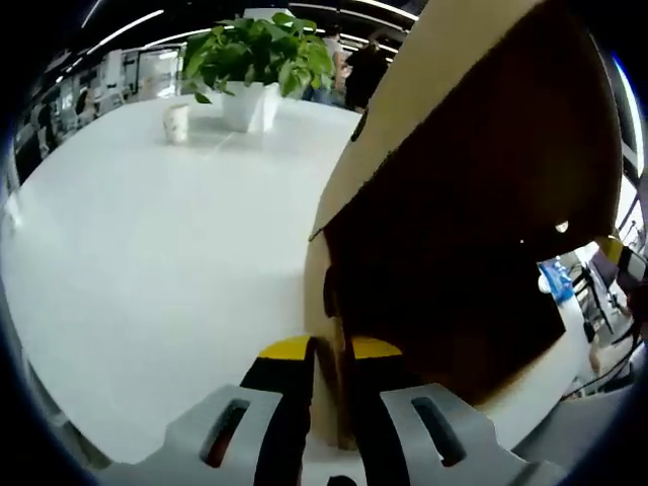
- Check the photo: how much farther is pixel (249, 271) than pixel (222, 302)?
- approx. 1.2 inches
- How far is pixel (236, 243) from where the picture was taken?
- approx. 8.5 inches
- Checking: how far is pixel (192, 341) from my camera right now?
- approx. 5.3 inches
- Camera-to-pixel (160, 233) range?
- approx. 7.6 inches
